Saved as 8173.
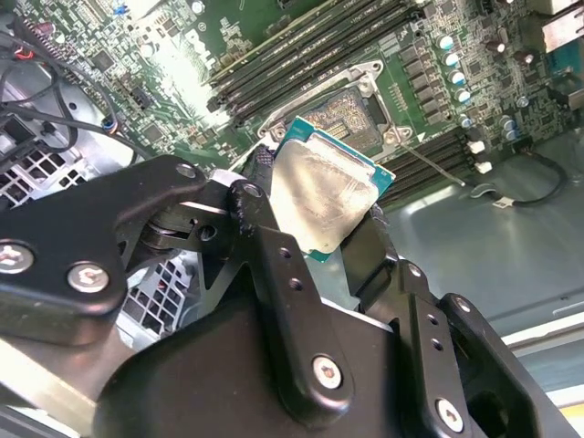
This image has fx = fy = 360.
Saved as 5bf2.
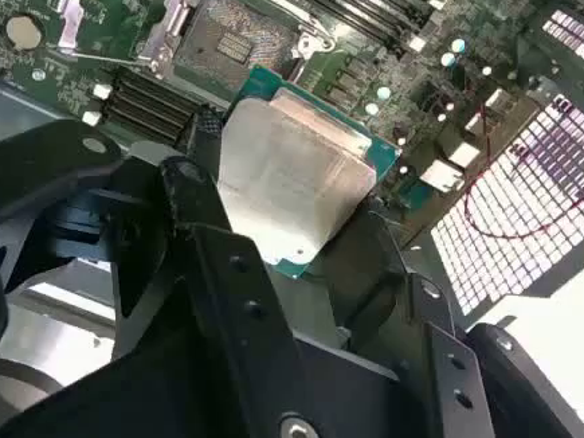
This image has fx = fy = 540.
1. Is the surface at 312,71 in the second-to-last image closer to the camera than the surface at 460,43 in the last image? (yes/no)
Yes
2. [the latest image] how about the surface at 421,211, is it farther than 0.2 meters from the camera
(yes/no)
Yes
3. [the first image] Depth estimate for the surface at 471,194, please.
0.28 meters
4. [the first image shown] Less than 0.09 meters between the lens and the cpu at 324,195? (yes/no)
No
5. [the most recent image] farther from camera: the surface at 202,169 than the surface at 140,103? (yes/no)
No
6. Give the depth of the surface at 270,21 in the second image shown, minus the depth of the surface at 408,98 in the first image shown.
0.04 meters
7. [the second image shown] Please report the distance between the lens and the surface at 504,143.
0.32 meters
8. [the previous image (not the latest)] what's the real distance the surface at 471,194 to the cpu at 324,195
0.19 meters
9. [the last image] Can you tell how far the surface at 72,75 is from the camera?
0.32 meters
